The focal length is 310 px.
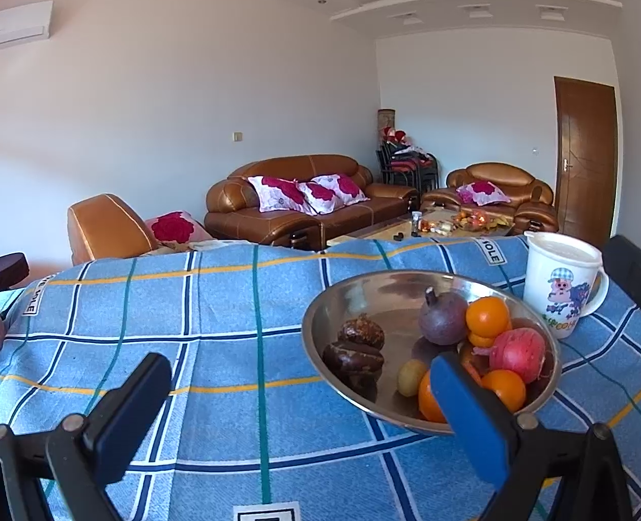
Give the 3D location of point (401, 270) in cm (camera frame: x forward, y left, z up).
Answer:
(34.9, -9.3, -1.2)

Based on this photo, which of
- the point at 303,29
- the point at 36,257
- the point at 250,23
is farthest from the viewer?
the point at 303,29

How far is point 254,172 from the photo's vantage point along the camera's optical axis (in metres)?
2.67

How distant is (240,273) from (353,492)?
0.25m

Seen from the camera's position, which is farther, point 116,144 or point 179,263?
point 116,144

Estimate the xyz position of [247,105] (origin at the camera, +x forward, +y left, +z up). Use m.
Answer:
(2.688, 0.683, 1.508)

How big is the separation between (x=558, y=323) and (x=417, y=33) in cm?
485.4

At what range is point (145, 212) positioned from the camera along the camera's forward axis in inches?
86.57

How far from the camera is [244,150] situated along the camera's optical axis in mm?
2781

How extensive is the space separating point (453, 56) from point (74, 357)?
4.77m

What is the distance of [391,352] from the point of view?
0.27 metres

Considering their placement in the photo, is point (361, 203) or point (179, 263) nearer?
point (179, 263)

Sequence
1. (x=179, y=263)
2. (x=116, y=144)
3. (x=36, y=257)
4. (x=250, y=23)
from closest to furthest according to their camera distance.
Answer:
1. (x=179, y=263)
2. (x=36, y=257)
3. (x=116, y=144)
4. (x=250, y=23)

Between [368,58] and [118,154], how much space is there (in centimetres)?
368.6

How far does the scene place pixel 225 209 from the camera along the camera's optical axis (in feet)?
8.02

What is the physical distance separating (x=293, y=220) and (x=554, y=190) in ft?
10.97

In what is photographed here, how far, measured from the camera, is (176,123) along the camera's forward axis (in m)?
2.22

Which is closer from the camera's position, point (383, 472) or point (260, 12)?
point (383, 472)

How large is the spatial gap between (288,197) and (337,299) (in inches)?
86.47

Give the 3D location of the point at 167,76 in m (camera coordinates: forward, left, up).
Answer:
(2.036, 1.242, 1.555)

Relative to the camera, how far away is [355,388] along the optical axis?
230 mm

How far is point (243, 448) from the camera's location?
176mm

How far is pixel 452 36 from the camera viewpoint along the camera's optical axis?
3.23m
